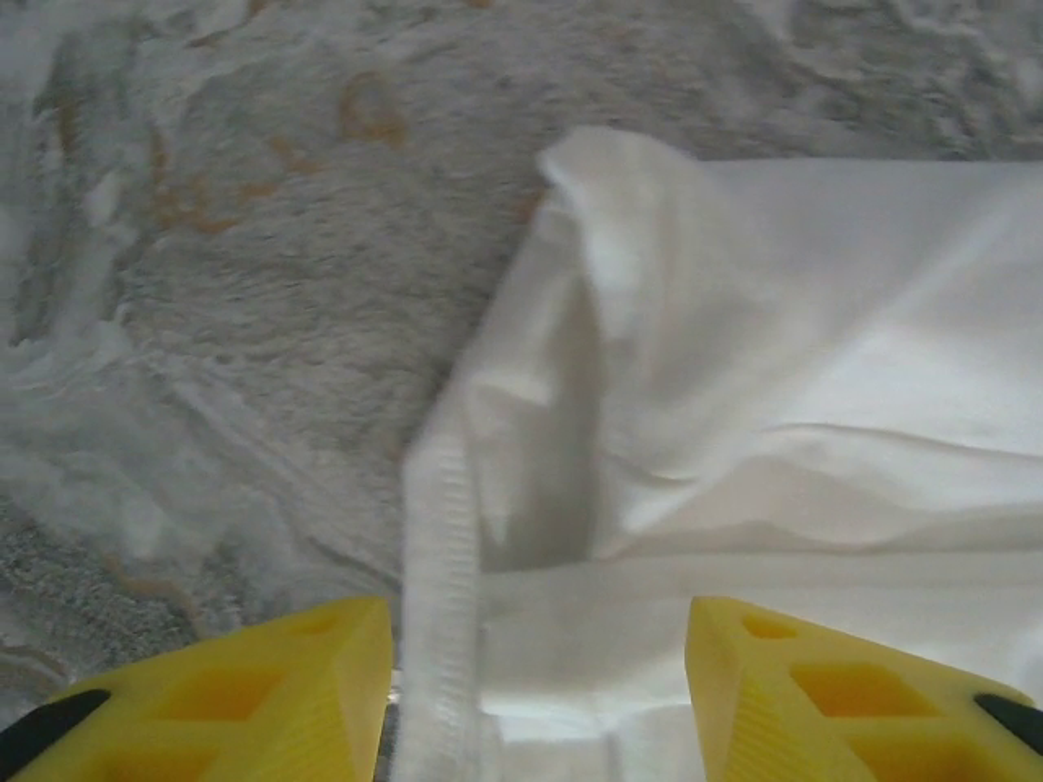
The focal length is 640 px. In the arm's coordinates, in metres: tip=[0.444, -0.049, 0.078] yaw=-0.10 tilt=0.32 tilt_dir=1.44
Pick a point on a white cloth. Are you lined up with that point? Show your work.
White cloth: pixel (752, 382)
Where the gripper would land: (536, 511)
Gap right in the image ≈ 0.035 m
Gap up in the image ≈ 0.035 m
Image right, in the arm's axes = (cos(yaw), sin(yaw)) = (cos(-0.10), sin(-0.10)) = (0.995, -0.100)
Image up, in the arm's axes = (-sin(yaw), cos(yaw)) = (0.100, 0.995)
Move = gap right * image right + gap up * image up = 0.035 * (0.995, -0.100) + 0.035 * (0.100, 0.995) = (0.038, 0.031) m
New position = tip + move = (0.444, -0.049) + (0.038, 0.031) = (0.482, -0.018) m
Length of the move = sqrt(0.038^2 + 0.031^2) = 0.049 m
Lined up (within 0.02 m)? 0.049 >= 0.02, so no
